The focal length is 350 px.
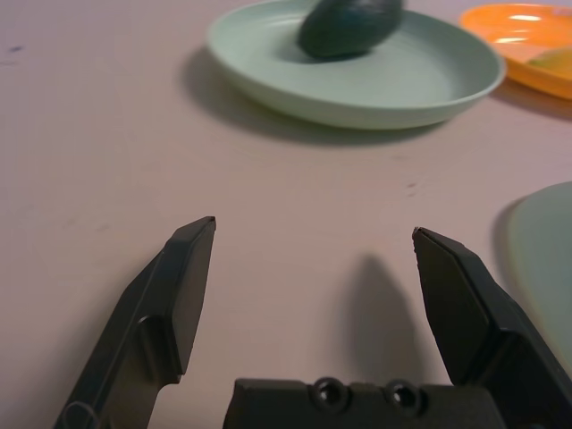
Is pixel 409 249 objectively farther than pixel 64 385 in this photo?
Yes

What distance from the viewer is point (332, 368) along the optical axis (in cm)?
12.1

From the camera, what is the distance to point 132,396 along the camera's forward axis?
7.2 centimetres

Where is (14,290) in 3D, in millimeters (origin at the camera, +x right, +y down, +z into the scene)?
(-106, 29, 137)

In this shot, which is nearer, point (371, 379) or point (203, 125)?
point (371, 379)

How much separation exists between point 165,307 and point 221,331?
0.177 ft

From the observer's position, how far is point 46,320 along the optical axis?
0.421 feet

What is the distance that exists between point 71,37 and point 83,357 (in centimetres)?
28.1

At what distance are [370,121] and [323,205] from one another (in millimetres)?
58

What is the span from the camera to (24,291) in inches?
5.37

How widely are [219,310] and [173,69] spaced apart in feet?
0.651

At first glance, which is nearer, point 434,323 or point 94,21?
point 434,323

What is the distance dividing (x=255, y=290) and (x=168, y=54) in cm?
21.8

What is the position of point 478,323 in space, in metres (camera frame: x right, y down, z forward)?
(0.046, 0.025, 0.083)

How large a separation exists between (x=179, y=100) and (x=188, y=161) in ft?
0.200

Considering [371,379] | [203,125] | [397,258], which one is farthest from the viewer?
[203,125]

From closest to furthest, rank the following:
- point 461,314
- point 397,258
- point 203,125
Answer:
point 461,314, point 397,258, point 203,125

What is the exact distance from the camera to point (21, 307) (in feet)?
0.432

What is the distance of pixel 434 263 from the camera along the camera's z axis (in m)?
0.109

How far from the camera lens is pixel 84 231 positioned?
15.7 centimetres

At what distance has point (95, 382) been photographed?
0.063 m

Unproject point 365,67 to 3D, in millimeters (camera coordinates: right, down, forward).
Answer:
(60, -113, 266)

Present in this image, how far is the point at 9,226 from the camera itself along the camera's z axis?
158mm
